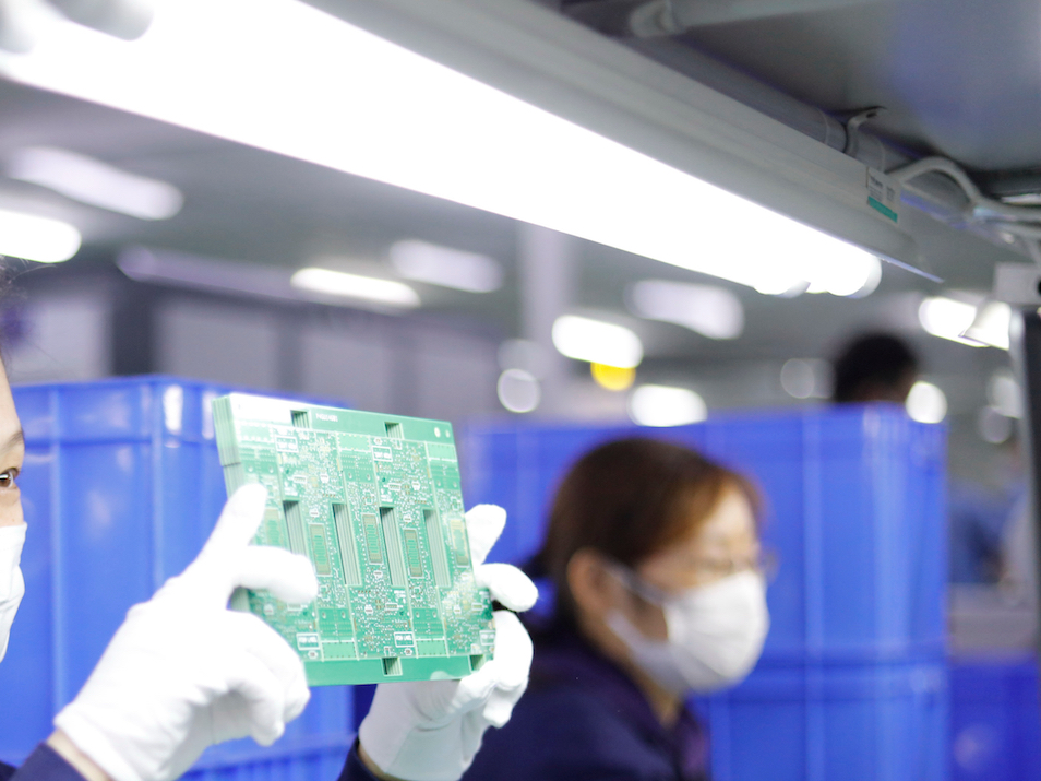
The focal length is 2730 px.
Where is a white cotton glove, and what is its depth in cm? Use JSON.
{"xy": [194, 661], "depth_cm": 117.4}
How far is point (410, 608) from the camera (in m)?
1.336
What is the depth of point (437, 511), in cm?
137.3
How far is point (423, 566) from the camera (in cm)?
135.4
